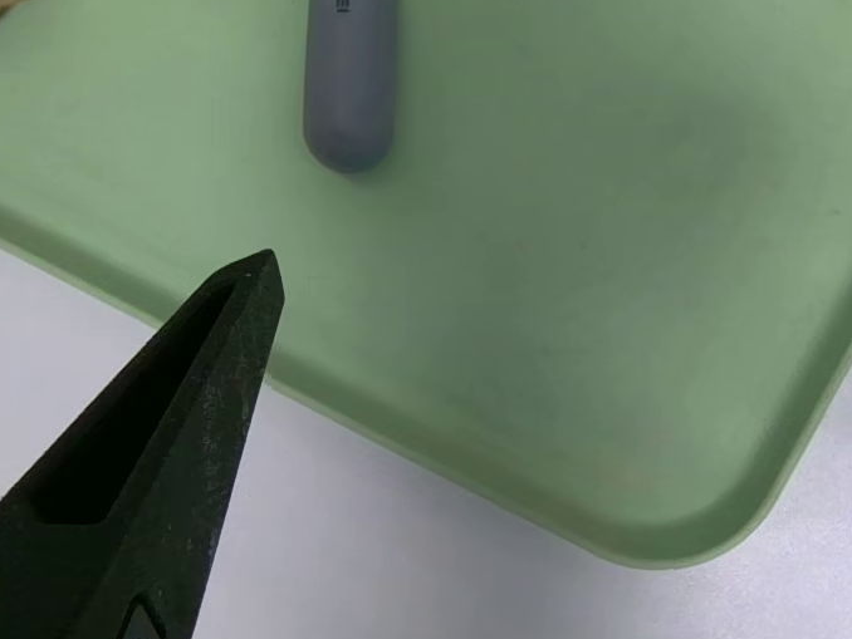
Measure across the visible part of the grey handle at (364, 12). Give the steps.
True span ≈ 2.1 cm
Endpoints: (310, 10), (396, 14)
Span in the image = √((396 − 310)² + (14 − 10)²) = 86 px
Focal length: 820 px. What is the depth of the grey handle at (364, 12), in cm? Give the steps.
Depth = focal length × true span / span in the image = 820 × 2.1 / 86 = 20.0 cm
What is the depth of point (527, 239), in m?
0.225
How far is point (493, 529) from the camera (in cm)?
23.4
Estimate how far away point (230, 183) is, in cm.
23.1
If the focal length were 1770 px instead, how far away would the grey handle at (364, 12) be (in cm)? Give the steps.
Depth = focal length × true span / span in the image = 1770 × 2.1 / 86 = 43.2 cm
